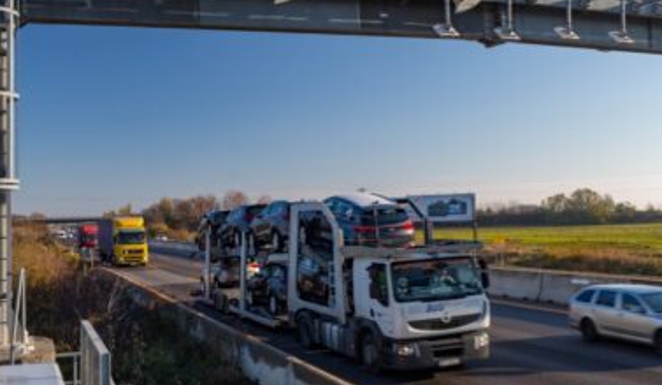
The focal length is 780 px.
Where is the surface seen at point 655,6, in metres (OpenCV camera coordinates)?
(8.70, -5.00, 20.80)

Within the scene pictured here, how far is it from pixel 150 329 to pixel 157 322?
0.56m

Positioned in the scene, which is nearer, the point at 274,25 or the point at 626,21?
the point at 274,25

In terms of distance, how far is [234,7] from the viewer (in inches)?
655

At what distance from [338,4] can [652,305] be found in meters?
9.92

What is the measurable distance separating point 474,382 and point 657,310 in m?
5.33

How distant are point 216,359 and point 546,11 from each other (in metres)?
12.0

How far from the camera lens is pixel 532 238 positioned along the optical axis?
74.3m

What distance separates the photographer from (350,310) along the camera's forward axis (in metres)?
17.1

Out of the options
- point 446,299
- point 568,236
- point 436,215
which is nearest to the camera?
point 446,299

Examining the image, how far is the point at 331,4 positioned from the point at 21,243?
23232 millimetres

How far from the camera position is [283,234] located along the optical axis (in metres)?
21.1

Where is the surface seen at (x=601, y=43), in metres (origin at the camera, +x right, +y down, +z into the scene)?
(7.06, -3.91, 20.30)

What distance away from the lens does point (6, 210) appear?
11.5 meters

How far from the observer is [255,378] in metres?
16.3

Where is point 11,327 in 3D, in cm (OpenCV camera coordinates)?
(-473, 200, 1149)

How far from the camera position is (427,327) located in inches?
601

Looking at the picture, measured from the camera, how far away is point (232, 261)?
991 inches

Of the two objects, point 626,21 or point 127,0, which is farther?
point 626,21

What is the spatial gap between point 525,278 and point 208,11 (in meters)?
17.8

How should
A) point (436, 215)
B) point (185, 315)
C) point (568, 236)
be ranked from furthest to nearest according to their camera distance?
point (568, 236) → point (185, 315) → point (436, 215)

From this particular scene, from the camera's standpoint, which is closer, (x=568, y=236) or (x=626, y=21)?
(x=626, y=21)

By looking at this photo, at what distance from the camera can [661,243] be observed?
200 feet
